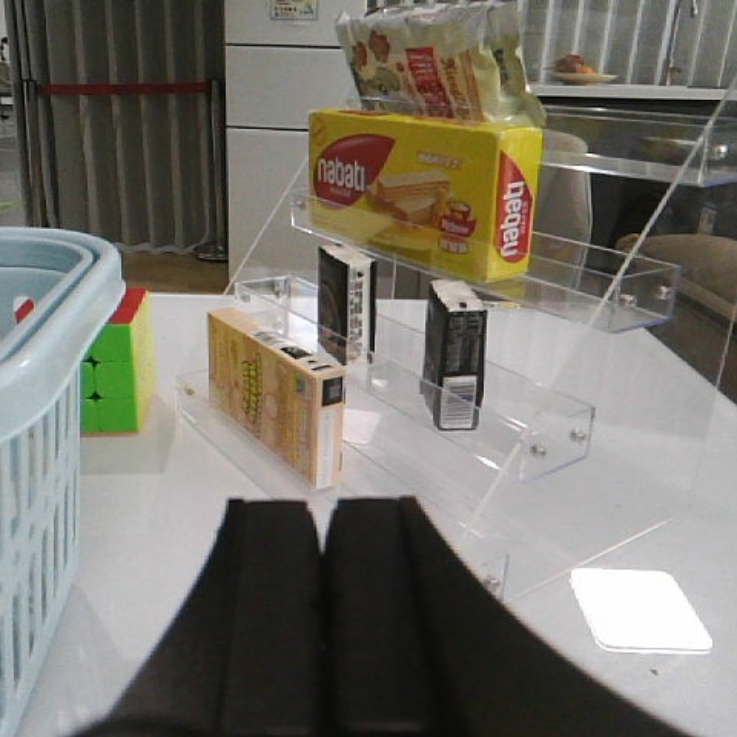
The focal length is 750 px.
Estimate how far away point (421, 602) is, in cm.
8.8
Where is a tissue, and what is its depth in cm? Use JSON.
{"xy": [456, 356], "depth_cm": 41.3}
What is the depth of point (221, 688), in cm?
7.4
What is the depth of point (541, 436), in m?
0.38
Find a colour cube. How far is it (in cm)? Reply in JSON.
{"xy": [117, 361], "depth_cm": 55.2}
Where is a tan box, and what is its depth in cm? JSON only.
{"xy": [274, 392], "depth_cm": 51.5}
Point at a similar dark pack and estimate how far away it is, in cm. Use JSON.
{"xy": [346, 303], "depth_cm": 50.0}
